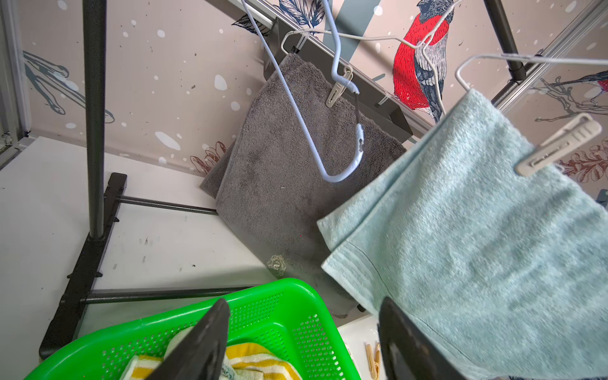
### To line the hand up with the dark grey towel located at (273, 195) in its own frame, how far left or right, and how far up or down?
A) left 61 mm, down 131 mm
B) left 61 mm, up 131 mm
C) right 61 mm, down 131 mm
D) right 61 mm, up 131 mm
A) left 61 mm, down 131 mm

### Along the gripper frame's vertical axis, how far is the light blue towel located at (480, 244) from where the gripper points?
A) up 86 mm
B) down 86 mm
B) down 86 mm

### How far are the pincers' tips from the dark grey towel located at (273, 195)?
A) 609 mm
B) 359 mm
B) 359 mm

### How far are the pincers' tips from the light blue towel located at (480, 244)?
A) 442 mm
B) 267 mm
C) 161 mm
B) 267 mm

